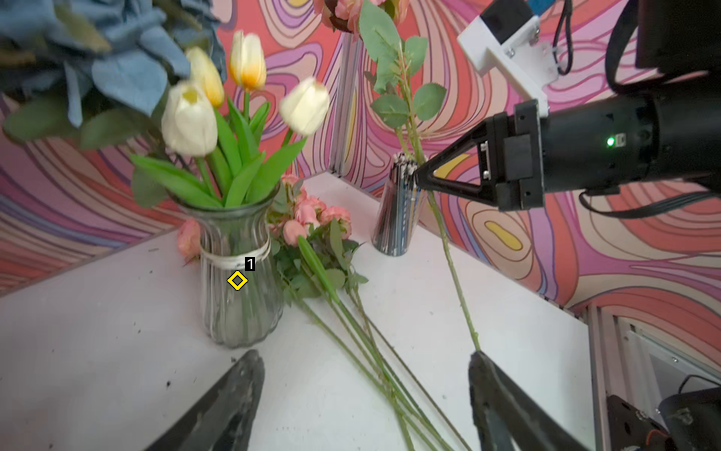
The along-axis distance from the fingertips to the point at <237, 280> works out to 17 centimetres.
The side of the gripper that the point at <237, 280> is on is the left.
